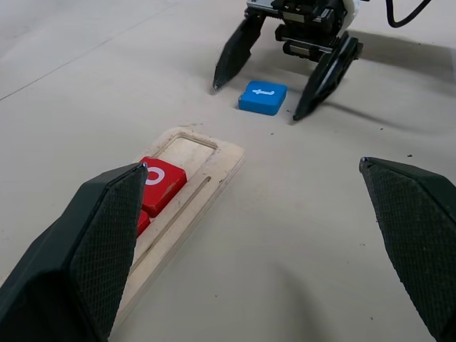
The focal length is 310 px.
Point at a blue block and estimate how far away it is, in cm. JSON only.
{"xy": [263, 98], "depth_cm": 23.1}
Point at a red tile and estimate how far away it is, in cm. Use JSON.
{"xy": [167, 179], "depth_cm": 17.0}
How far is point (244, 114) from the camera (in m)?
0.23
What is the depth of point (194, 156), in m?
0.20
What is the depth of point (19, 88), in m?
0.28
